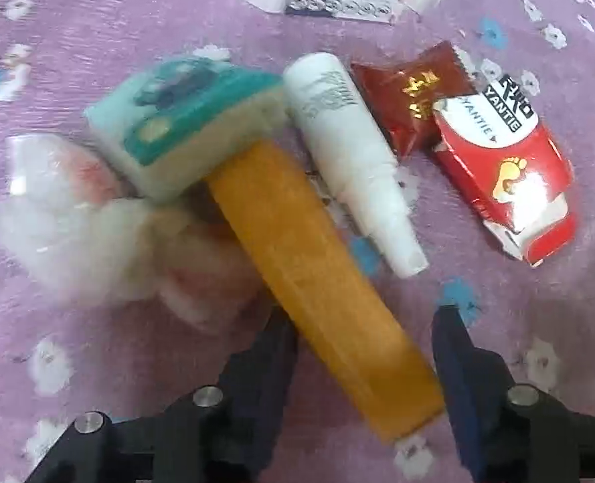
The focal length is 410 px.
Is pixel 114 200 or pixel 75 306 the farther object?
pixel 75 306

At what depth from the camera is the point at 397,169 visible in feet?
0.600

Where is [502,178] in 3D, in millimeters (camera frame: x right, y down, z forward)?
(91, -28, 167)

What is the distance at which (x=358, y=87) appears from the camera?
6.85 inches

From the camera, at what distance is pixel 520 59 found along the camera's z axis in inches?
9.19

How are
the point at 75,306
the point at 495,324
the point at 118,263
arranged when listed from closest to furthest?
the point at 118,263 < the point at 75,306 < the point at 495,324

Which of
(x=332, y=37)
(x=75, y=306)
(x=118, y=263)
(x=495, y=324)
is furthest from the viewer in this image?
(x=332, y=37)

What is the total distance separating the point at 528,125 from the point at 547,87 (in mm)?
104

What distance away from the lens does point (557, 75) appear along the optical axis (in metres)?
0.238

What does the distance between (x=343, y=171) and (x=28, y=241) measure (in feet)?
0.385

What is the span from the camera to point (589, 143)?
0.222m

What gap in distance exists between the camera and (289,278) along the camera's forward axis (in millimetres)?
116

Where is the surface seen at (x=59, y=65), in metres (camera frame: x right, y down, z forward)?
(-0.122, -0.082, 0.166)

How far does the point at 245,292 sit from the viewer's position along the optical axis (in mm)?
133

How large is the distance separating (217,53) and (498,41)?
0.190 meters

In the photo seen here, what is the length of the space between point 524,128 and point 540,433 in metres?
0.151

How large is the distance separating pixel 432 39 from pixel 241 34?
11.5 centimetres

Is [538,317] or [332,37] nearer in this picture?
[538,317]

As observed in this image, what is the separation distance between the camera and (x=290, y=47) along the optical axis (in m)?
0.193

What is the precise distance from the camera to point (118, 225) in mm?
111

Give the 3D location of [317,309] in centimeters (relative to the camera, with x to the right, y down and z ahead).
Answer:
(0.5, 1.9, 11.4)

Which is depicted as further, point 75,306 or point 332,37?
point 332,37
